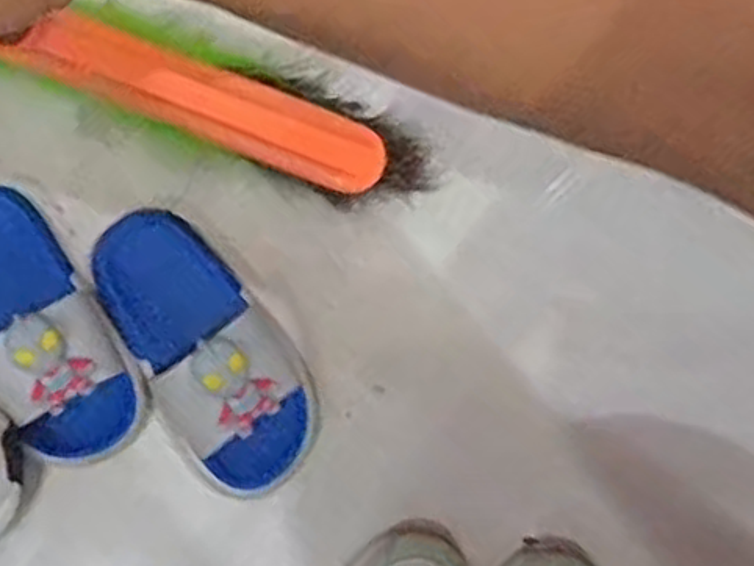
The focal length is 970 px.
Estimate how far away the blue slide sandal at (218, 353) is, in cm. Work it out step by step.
Edge pixels: (122, 216), (289, 476)
Real size ≈ 17.4 cm
Size in the image = √((289 − 122)² + (476 − 216)²) = 309 px
Distance from the camera = focal length × real size ÷ size in the image = 970 × 17.4 ÷ 309 = 54.6 cm
